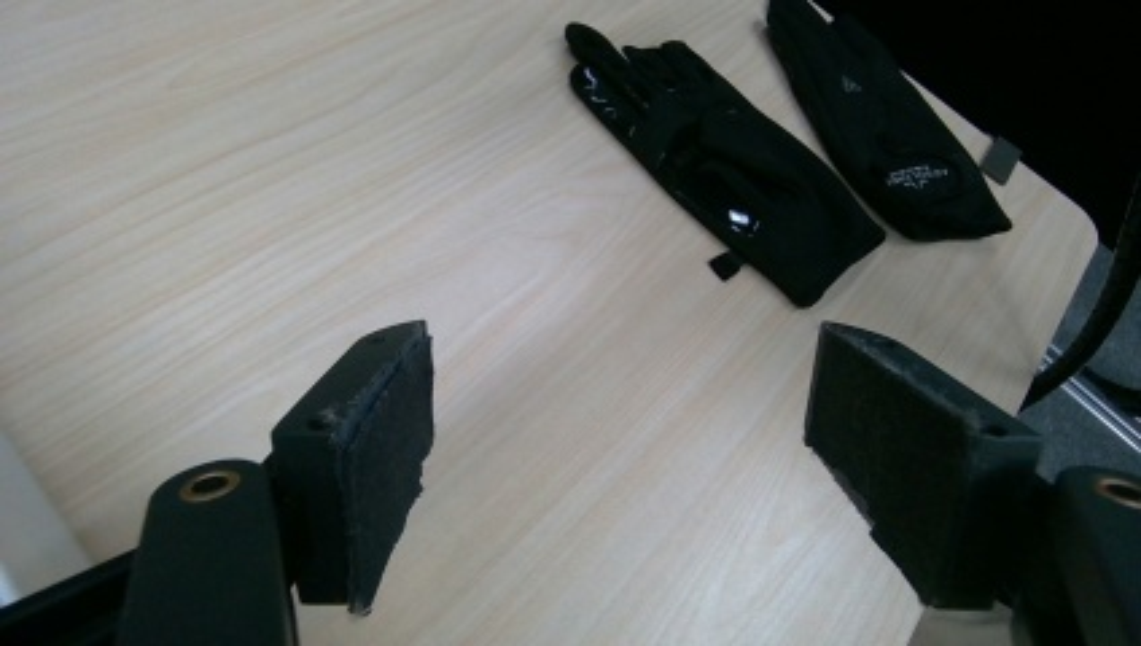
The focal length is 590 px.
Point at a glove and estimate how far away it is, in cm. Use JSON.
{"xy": [749, 181], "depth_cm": 32.9}
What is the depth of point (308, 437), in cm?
6.6
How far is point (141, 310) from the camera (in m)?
0.235
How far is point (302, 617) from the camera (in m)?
0.202
